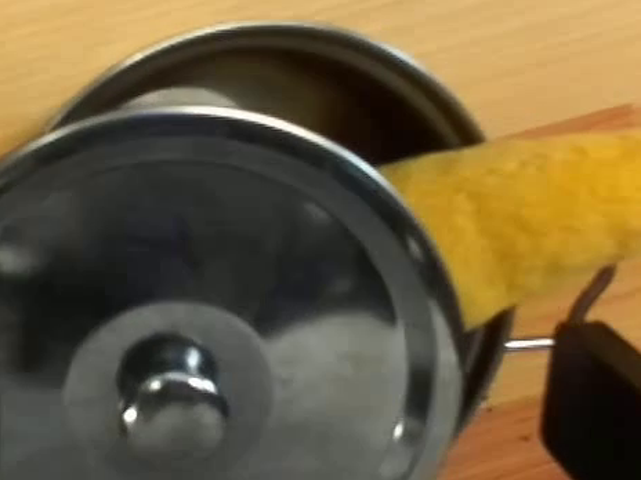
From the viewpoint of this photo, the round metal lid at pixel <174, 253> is 16.3 cm away.
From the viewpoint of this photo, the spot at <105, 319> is 16.3 cm away.
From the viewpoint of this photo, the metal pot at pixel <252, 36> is 20.0 cm away.
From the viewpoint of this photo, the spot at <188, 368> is 16.3 cm away.
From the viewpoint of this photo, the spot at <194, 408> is 16.2 cm away.
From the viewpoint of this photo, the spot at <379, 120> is 21.0 cm away.
